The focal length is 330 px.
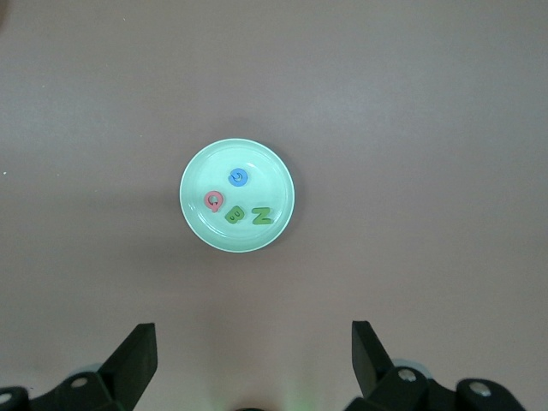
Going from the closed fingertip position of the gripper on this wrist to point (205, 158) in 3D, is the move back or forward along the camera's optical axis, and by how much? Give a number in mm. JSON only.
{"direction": "forward", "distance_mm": 409}

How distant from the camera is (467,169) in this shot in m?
0.571

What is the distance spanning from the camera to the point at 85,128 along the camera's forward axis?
1.908 ft

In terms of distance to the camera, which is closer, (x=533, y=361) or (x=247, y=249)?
(x=247, y=249)

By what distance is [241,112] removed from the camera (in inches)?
22.39

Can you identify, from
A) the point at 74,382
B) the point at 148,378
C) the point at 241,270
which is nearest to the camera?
the point at 74,382

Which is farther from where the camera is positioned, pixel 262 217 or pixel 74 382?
pixel 262 217

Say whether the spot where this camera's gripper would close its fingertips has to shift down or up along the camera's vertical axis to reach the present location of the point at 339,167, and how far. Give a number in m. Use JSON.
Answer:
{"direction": "up", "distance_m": 0.129}

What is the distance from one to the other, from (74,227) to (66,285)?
0.121m

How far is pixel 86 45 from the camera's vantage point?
0.558 meters

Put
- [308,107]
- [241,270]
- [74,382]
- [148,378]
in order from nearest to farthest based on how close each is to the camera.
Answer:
[74,382]
[148,378]
[308,107]
[241,270]

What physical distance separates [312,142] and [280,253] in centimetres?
20.7

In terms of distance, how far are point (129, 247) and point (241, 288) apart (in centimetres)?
22.4

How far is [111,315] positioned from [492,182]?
2.460 ft

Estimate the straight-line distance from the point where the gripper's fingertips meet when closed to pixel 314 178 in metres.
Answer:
0.442

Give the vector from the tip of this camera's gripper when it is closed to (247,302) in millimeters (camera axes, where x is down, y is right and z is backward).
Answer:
(123, -44, -467)

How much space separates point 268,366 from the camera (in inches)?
25.73

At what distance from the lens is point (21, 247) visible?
2.057 ft

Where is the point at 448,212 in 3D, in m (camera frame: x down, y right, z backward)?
(0.010, 0.306, -0.585)

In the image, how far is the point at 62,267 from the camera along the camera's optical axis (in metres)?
0.632

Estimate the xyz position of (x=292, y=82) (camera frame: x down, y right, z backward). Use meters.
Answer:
(-0.209, 0.028, -0.557)

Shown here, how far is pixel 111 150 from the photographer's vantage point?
1.925ft

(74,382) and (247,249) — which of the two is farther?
(247,249)

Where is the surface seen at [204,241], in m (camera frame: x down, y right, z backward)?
(0.065, -0.132, -0.612)

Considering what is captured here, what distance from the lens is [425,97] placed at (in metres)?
0.552

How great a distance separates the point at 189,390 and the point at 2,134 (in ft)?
1.971

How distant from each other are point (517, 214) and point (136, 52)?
28.32 inches
